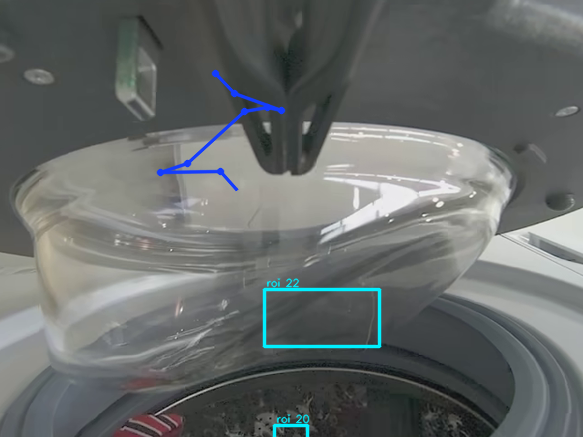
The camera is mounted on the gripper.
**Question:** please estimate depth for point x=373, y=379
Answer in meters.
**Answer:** Approx. 0.395 metres

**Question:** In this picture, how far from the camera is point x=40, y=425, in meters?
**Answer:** Approx. 0.224 metres

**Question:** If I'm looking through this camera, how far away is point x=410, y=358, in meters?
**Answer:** Approx. 0.365 metres

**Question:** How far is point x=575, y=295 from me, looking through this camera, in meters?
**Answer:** Approx. 0.289 metres

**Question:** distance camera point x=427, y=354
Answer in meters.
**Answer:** Approx. 0.351 metres

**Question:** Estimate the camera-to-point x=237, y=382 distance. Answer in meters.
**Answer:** Approx. 0.423 metres

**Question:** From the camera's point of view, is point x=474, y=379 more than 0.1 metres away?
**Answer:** Yes

